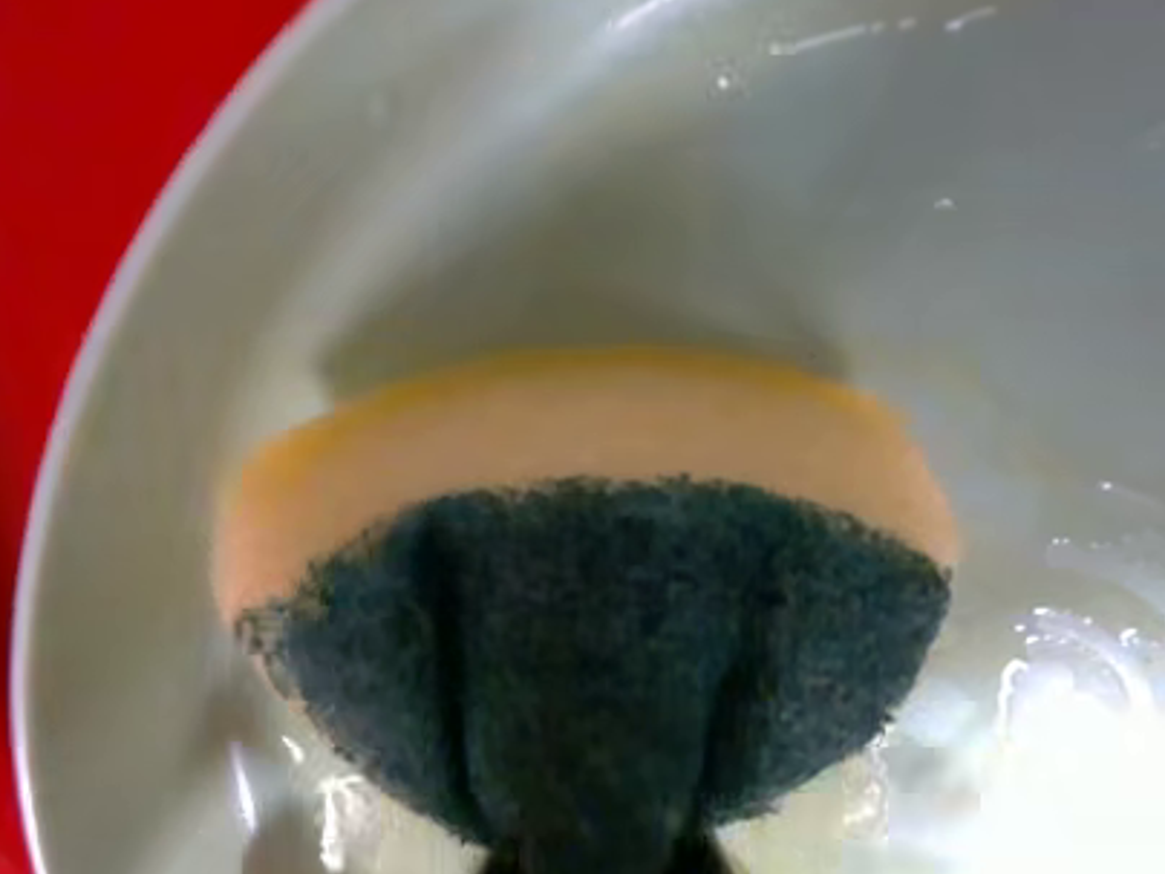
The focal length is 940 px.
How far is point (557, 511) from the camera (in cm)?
8.0
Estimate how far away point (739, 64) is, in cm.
7.7
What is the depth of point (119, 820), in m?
0.099
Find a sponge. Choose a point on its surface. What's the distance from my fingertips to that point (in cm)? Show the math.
Where the fingertips would meet: pixel (604, 815), depth ≈ 9.5 cm
Sponge: pixel (583, 563), depth ≈ 8.0 cm
Forward = object depth - fingertip depth = 8.0 - 9.5 = -1.5 cm
Right of the fingertips ≈ -0.2 cm
Down from the fingertips ≈ -2.7 cm
Distance = sqrt(forward^2 + right^2 + down^2) = sqrt((-1.5)^2 + (-0.2)^2 + (-2.7)^2) = 3.1 cm
